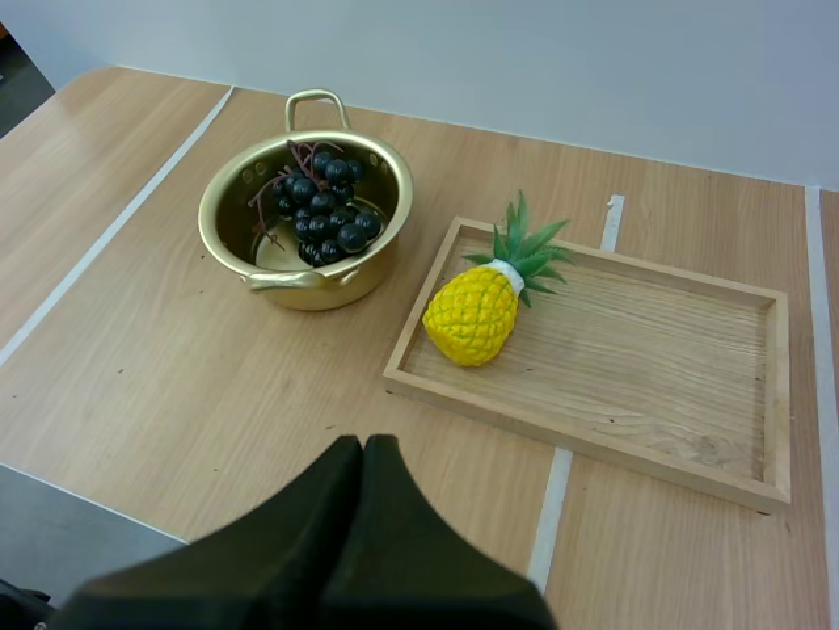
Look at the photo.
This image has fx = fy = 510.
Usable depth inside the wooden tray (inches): 0.6 in
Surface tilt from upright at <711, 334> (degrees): 89°
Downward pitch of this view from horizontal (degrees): 57°
